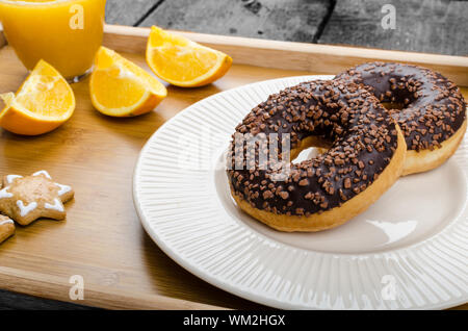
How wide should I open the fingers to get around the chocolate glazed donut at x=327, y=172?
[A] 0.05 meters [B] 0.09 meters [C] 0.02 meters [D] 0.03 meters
[B]
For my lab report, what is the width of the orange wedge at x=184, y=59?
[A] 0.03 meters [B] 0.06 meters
[A]
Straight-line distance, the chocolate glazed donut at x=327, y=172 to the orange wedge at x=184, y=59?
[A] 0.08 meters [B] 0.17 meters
[B]
